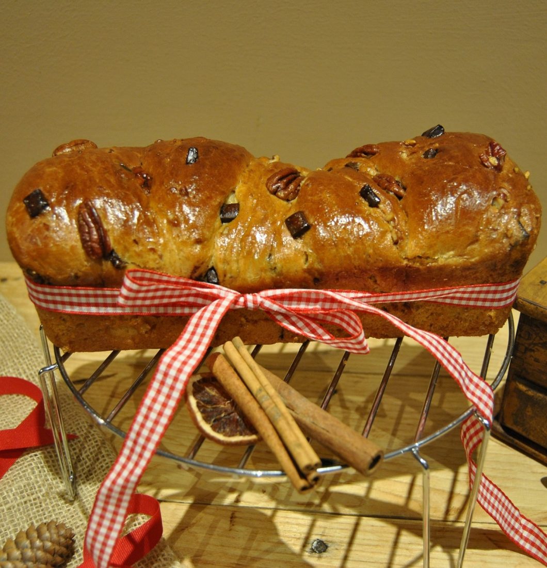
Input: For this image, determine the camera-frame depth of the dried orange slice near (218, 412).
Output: It's 42.2 cm away.
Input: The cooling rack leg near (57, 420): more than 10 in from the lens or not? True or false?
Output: True.
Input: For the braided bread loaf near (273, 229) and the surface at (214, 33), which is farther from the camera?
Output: The more distant is the surface at (214, 33).
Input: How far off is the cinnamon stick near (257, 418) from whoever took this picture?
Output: It's 40.8 cm away.
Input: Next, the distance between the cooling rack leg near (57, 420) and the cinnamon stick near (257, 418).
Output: About 16.5 cm.
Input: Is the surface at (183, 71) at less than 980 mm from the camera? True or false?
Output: True.
